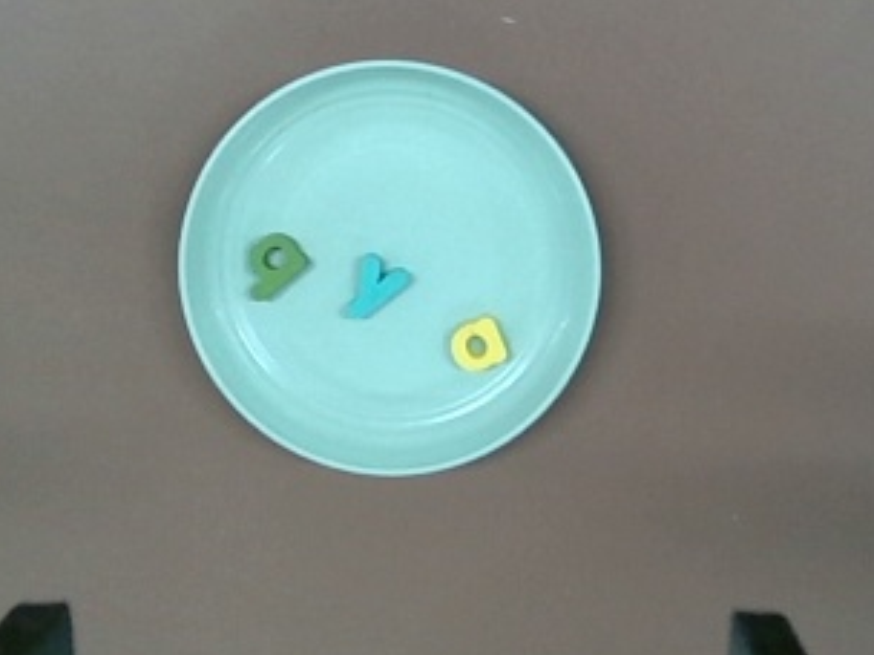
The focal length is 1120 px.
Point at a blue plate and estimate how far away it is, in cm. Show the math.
Location: (429, 334)
Opposite edges: (241, 120), (536, 415)
Size in the image = sqrt((536 - 241)^2 + (415 - 120)^2) = 417 px
Actual size ≈ 19.7 cm
Distance from the camera = focal length * actual size / size in the image = 1120 * 19.7 / 417 = 52.9 cm
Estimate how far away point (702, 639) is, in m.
0.57
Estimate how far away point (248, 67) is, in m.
0.53
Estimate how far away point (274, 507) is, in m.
0.57
